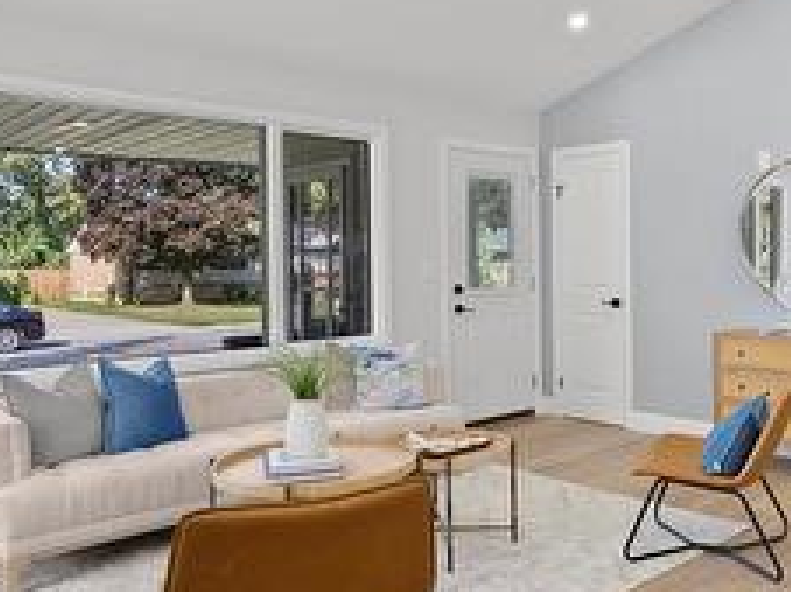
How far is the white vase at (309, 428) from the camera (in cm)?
314.1
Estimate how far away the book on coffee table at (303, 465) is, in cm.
308.9
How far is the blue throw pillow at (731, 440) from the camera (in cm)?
335.2
